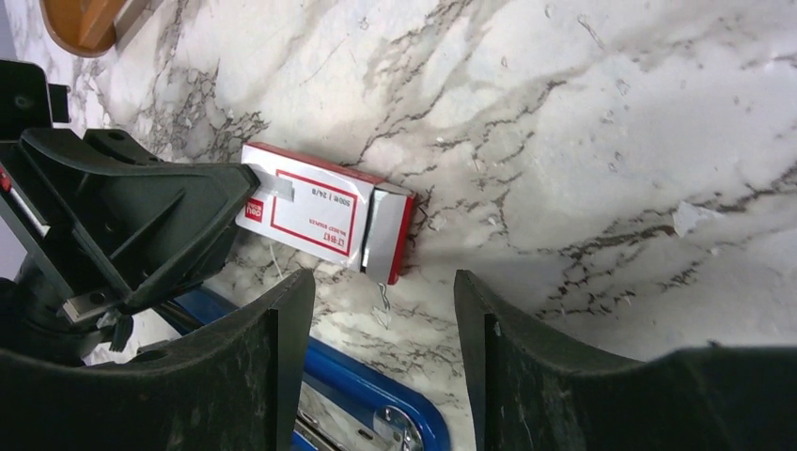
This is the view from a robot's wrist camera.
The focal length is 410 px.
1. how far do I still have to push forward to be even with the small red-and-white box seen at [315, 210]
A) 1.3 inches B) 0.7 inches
A) 1.3 inches
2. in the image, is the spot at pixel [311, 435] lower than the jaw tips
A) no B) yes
B) yes
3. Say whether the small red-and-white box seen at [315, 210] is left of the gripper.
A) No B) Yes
B) Yes
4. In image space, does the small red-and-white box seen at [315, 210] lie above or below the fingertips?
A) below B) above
B) above
